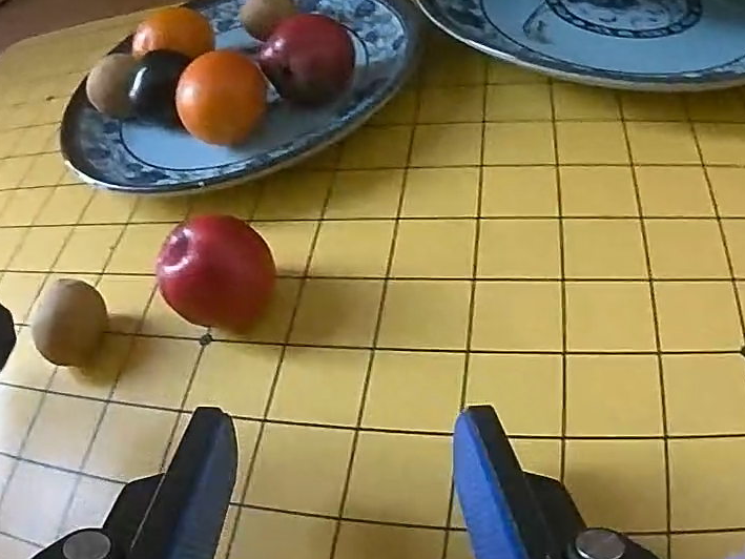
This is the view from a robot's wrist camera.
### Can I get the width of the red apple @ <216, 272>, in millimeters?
Approximately 31 mm.

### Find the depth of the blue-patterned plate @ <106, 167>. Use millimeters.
The blue-patterned plate @ <106, 167> sits about 222 mm away.

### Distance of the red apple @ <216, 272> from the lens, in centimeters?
Maybe 15.5 cm.

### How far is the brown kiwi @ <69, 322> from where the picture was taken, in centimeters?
Estimated at 16.5 cm.

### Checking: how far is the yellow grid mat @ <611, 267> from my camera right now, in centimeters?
Looks like 16.1 cm.

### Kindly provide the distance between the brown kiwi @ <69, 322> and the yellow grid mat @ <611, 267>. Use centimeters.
My estimate is 14.7 cm.

